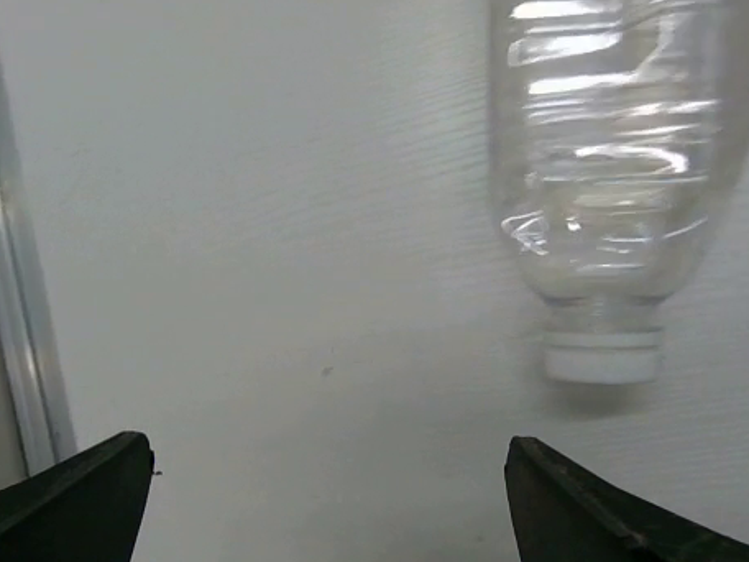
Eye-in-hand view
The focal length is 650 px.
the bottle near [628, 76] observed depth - 22.2 cm
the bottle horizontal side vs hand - right
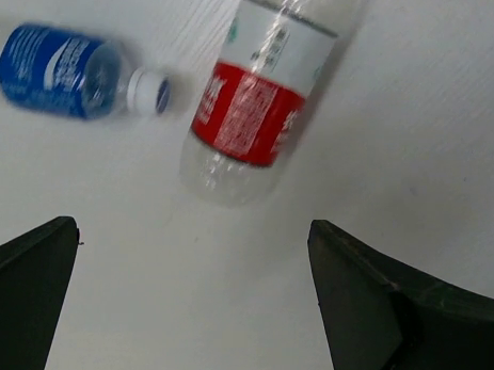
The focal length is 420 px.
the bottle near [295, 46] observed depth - 23.1 cm
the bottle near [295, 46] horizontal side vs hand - right
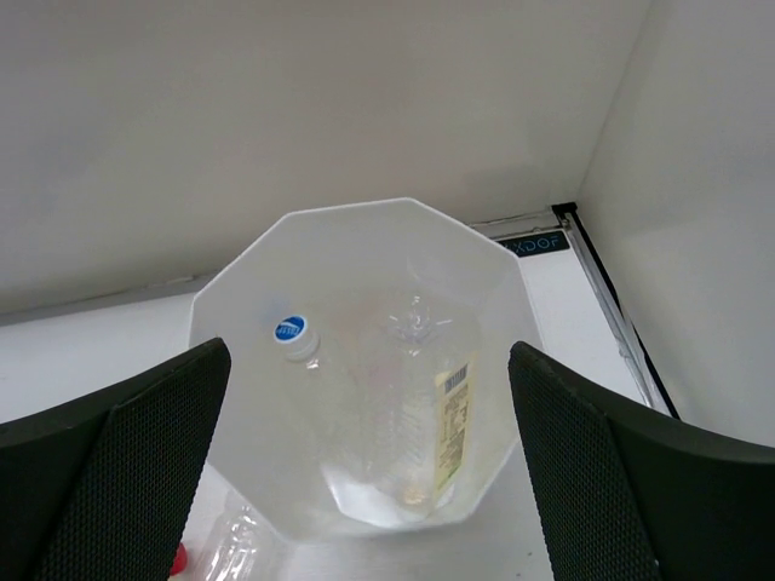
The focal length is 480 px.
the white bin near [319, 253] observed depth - 35.1 cm
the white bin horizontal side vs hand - left
